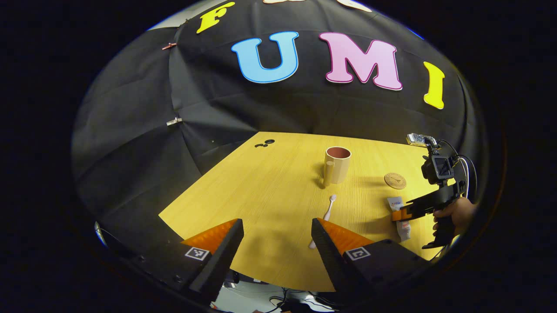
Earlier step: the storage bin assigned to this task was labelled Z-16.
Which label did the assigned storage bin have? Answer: Z-16
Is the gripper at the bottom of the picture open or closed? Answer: It's open, with a wide gap between its two fingers.
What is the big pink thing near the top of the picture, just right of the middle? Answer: It's a large pink letter M.
Say whether the toothbrush near (332,199) is located less than 20cm from the camera that shot this. Answer: no
How far into the scene is the spot at pixel (356,125), counting from the camera? Tell me briefly. Answer: About 59.5cm.
Which one is more in the foreground, the spot at pixel (307,238) or the spot at pixel (305,219)? Tell me briefly. Answer: The spot at pixel (307,238) is nearer.
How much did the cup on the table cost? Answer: The photo can't tell me what the cup cost.
